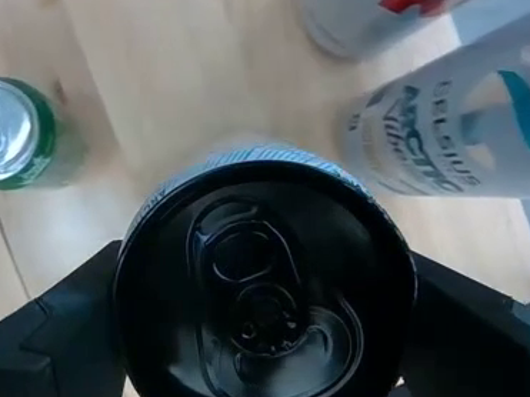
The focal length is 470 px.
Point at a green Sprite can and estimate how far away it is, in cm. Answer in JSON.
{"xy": [10, 147], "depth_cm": 25.5}
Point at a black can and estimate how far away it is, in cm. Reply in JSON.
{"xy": [265, 284], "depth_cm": 8.2}
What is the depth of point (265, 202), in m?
0.081
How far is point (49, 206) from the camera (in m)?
0.375
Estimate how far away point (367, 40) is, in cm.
21.8
